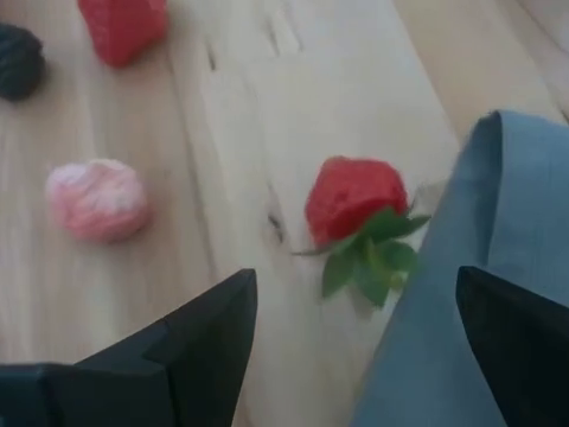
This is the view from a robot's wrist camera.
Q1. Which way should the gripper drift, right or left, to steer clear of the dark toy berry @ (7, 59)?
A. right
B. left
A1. A. right

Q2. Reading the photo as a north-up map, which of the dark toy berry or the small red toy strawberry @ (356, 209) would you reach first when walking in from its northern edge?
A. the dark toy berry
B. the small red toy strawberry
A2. A. the dark toy berry

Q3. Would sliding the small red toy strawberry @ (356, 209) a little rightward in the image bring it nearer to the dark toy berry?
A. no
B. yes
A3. A. no

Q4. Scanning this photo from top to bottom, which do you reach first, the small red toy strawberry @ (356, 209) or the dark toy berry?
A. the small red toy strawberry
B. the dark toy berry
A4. B. the dark toy berry

